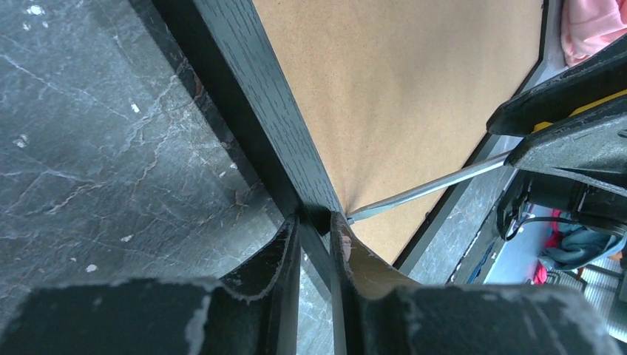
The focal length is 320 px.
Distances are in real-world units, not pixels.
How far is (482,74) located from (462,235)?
183 mm

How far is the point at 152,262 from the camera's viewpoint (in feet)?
0.395

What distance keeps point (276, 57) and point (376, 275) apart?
0.082m

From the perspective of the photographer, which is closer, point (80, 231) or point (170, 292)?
point (170, 292)

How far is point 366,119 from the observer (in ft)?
0.544

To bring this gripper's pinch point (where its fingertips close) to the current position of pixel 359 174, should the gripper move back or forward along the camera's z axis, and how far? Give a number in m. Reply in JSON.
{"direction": "forward", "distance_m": 0.022}

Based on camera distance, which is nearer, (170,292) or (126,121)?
(170,292)

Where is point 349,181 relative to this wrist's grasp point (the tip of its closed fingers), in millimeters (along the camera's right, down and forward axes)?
(18, -17, 16)

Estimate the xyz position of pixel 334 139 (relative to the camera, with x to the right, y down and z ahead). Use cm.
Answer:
(0.8, -1.8, 15.2)

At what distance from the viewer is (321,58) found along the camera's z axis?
136mm

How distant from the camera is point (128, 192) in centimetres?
10.9

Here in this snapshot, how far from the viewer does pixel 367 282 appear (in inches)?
2.80

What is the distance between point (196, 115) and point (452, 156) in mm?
200

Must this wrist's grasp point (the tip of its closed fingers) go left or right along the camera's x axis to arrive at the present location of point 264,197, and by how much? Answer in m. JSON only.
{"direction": "left", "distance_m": 0.024}

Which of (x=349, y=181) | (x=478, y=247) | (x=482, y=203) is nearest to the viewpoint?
(x=349, y=181)

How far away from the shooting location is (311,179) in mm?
138

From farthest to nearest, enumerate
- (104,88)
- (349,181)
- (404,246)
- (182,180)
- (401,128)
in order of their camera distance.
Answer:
1. (404,246)
2. (401,128)
3. (349,181)
4. (182,180)
5. (104,88)

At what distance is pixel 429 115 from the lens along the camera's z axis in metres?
0.212

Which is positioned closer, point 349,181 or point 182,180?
point 182,180

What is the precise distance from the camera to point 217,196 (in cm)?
13.3

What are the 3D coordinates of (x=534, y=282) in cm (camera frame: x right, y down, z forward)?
(57.0, 27.3, 83.4)

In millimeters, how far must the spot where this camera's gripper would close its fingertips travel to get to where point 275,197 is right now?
21

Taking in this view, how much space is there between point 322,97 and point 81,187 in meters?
0.095

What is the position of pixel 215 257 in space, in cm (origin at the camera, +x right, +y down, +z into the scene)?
(-4.5, 3.4, 13.9)

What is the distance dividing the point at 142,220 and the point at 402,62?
0.151 m

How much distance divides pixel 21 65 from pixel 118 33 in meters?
0.026

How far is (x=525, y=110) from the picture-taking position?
135 mm
